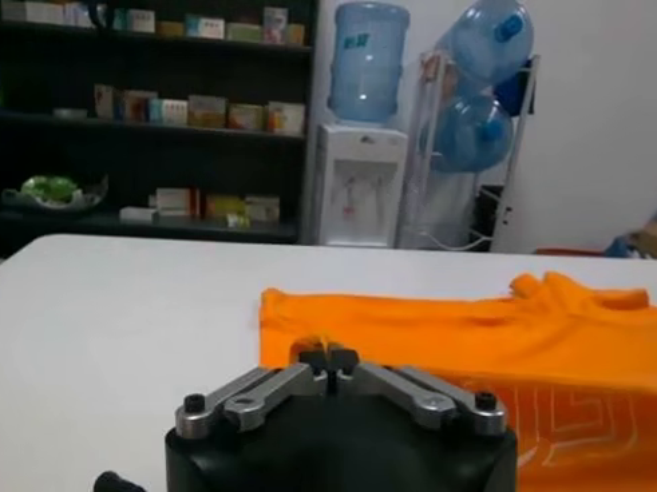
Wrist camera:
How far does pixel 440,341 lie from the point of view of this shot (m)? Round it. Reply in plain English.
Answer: Estimated at 0.44 m.
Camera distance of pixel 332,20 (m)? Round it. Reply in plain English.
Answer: Somewhere near 1.74 m.
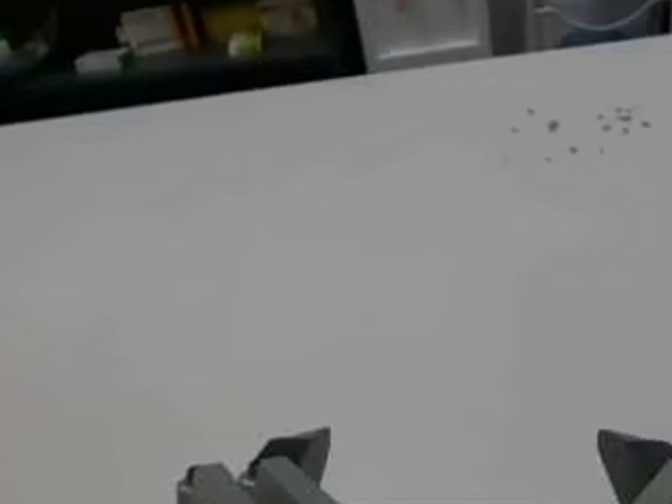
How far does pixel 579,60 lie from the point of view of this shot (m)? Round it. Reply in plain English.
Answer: Estimated at 0.62 m.
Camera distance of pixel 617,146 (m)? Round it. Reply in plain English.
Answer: Somewhere near 0.49 m.
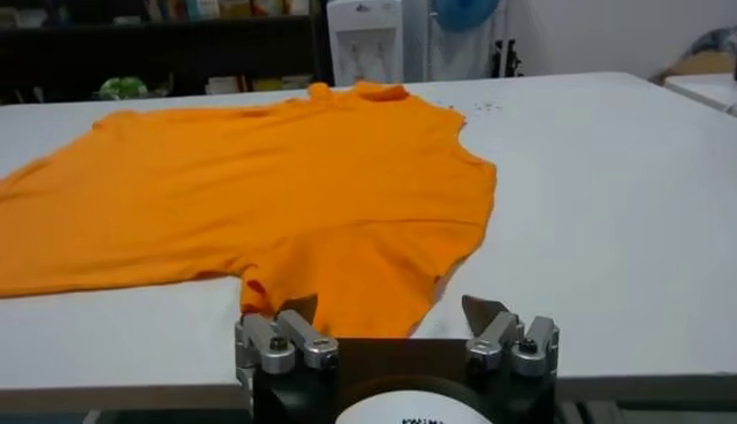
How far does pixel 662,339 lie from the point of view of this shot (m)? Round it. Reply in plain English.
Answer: Estimated at 0.21 m.
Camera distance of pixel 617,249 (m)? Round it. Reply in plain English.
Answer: Somewhere near 0.28 m.
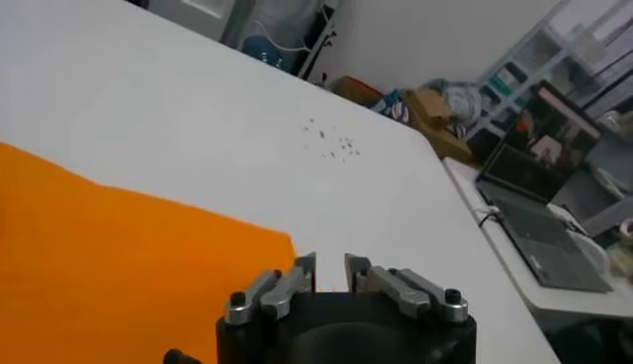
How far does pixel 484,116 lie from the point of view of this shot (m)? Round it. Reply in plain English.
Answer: Estimated at 2.21 m.
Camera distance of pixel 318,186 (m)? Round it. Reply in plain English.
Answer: Somewhere near 0.43 m.
